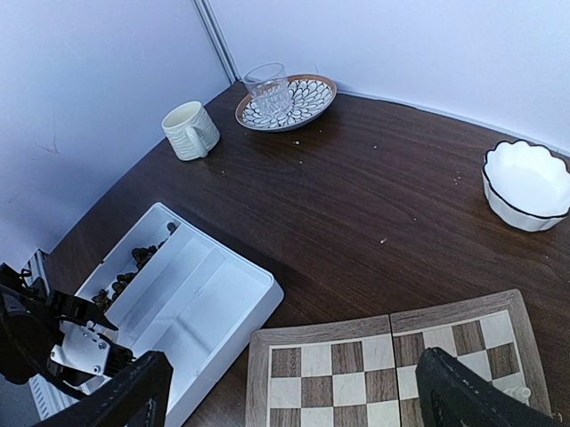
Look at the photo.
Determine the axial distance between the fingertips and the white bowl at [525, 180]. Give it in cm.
26 cm.

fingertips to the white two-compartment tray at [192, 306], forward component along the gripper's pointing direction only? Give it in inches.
9 in.

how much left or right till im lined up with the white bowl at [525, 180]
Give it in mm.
Right: 325 mm.

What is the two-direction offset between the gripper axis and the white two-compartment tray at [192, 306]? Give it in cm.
Left: 13 cm / down: 17 cm.

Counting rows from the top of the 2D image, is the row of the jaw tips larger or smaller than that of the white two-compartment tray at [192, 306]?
Larger.

